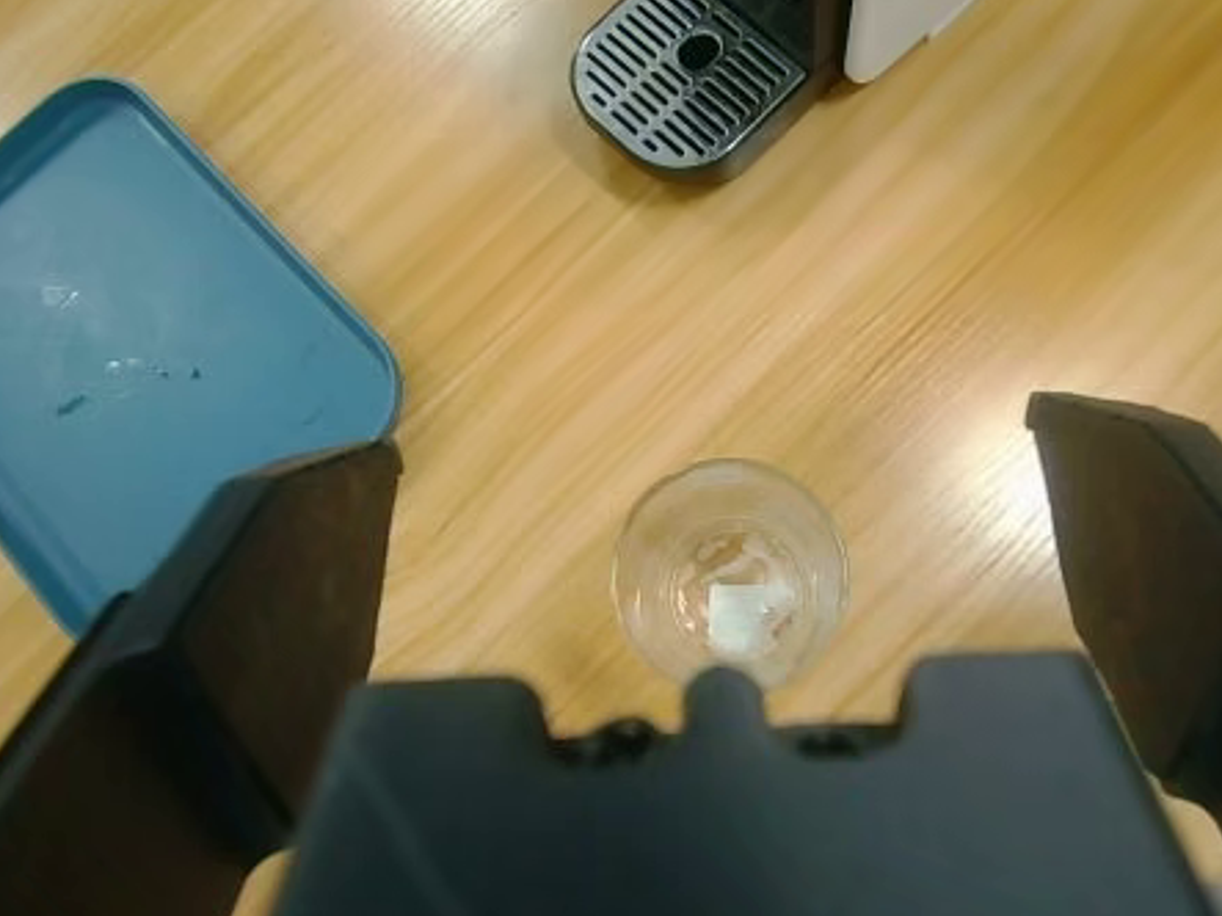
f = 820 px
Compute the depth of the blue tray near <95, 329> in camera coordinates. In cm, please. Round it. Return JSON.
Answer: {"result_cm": 36}
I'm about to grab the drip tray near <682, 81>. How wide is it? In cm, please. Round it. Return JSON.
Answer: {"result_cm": 9}
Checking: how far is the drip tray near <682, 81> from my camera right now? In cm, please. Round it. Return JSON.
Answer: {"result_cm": 34}
